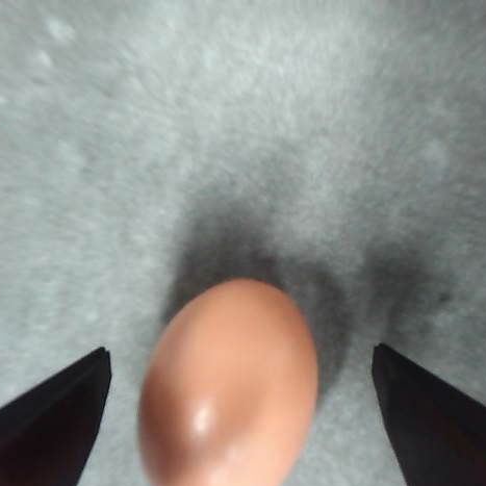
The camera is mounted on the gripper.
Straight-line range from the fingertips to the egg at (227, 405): 0.02m.
